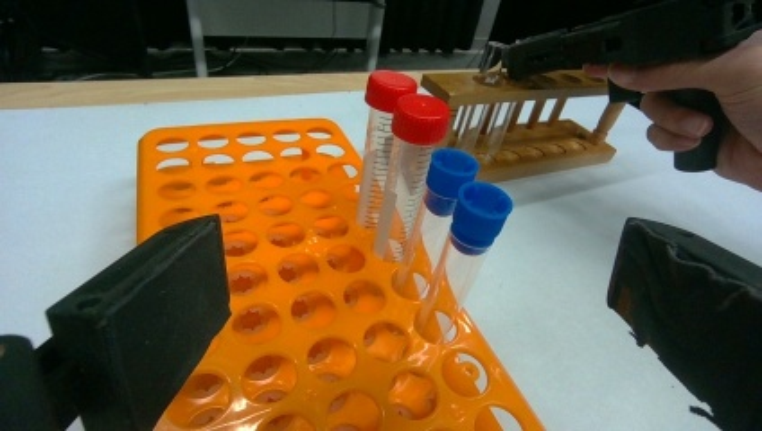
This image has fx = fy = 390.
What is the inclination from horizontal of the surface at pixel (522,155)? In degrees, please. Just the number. 2
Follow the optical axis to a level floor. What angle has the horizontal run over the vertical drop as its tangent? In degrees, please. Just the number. 50
